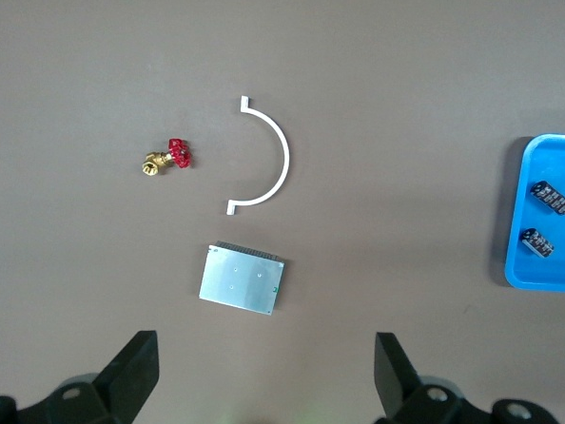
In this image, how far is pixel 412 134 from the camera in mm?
617

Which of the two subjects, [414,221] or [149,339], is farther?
[414,221]

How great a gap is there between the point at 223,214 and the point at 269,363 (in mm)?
297

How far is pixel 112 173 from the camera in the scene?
650 millimetres

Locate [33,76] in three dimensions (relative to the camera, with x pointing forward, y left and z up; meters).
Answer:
(0.629, 0.422, 0.230)

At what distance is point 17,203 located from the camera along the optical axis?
66.6 centimetres

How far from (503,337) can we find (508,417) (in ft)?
2.29

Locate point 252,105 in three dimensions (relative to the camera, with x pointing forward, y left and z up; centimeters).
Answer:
(62.1, 5.0, 18.0)

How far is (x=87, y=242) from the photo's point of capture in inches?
26.50

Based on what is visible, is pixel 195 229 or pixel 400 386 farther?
pixel 195 229

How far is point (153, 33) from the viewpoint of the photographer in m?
0.61

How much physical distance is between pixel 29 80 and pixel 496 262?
0.87m

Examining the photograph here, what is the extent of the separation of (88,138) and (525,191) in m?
0.74

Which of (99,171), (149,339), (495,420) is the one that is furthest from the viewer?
(99,171)

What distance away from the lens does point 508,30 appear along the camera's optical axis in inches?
23.02

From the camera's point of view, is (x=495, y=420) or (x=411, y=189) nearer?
(x=495, y=420)

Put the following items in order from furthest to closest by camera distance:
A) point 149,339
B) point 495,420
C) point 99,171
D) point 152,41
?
1. point 99,171
2. point 152,41
3. point 149,339
4. point 495,420

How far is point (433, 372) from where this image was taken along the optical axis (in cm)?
68.4

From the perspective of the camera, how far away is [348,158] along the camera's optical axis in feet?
2.06

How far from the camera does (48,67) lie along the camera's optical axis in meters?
0.63

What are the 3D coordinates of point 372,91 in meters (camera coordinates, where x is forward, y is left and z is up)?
(0.609, -0.150, 0.200)

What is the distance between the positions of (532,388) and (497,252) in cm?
27.9

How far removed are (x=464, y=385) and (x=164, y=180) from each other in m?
0.67
